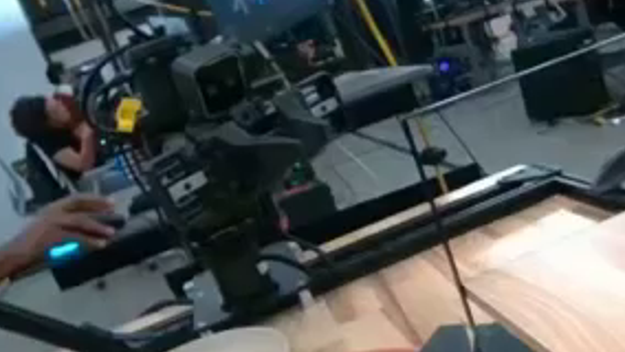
Estimate, in the real 3D scene, the distance from point column 560, row 249 to point column 320, row 276. 26.9 cm.
Estimate, in the real 3D scene, the distance from point column 445, row 298 to point column 610, row 313. 20.0 cm.
Estimate, in the real 3D scene, the distance from point column 582, row 80 to point column 221, row 183. 354.8 cm.
At what distance from the camera does point column 320, row 276 appear? 73.4 cm.
